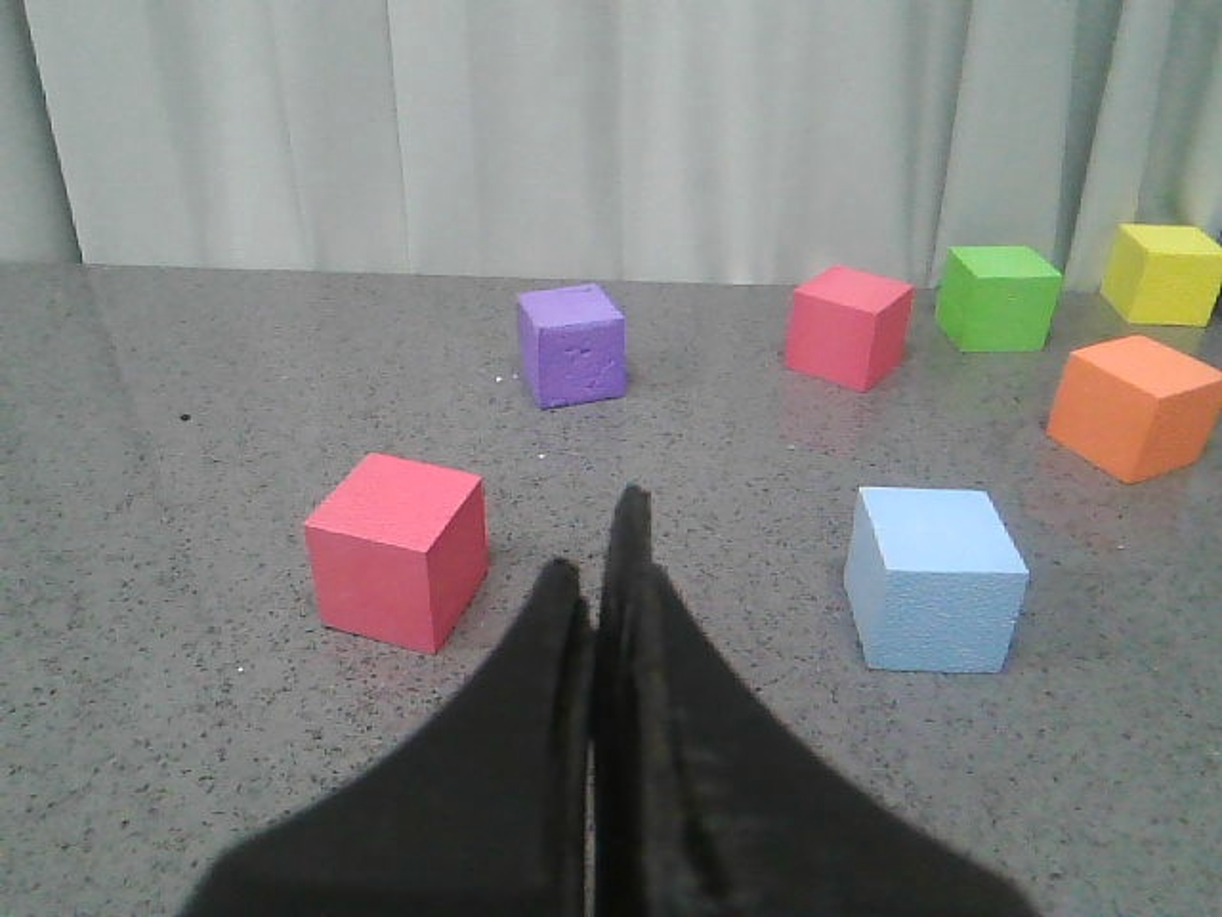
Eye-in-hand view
- Measuring sideways from the pale blue foam cube at [936, 572], which edge of the frame, right or left, could a ruler reach in the shortest distance?
A: left
B: right
- B: right
- After turning this image a quarter turn clockwise, is the red cube at [396, 539] above or below the pale blue foam cube at [936, 572]?
A: above
B: below
- A: above
- If the robot was trying to centre the red cube at [396, 539], did its aim overshoot to the left?
A: yes
B: no
- B: no
